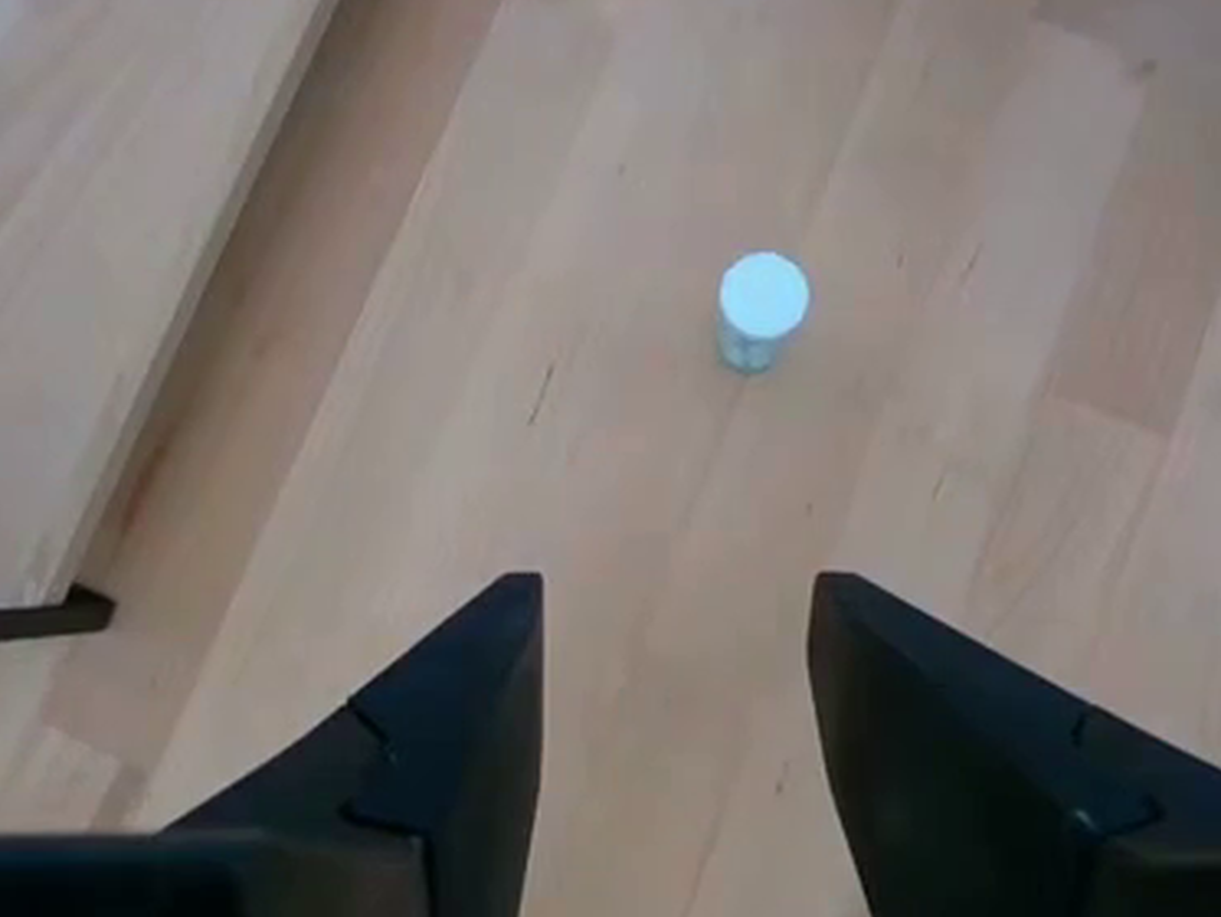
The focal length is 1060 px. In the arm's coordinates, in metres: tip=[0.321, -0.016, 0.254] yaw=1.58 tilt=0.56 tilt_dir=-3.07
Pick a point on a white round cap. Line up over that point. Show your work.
White round cap: at (767, 293)
Where the gripper would land: (637, 663)
Error right in the image ~ 0.040 m
Error up in the image ~ 0.109 m
Image right, in the arm's axes = (cos(yaw), sin(yaw)) = (cos(1.58), sin(1.58)) = (-0.009, 1.000)
Image up, in the arm's axes = (-sin(yaw), cos(yaw)) = (-1.000, -0.009)
Move = error right * image right + error up * image up = 0.040 * (-0.009, 1.000) + 0.109 * (-1.000, -0.009) = (-0.109, 0.039) m
Goal = tip + move = (0.321, -0.016) + (-0.109, 0.039) = (0.212, 0.023) m
Length of the move = sqrt((-0.109)**2 + 0.039**2) = 0.116 m
Lined up to begin with (within 0.02 m)? 0.116 >= 0.02, so no
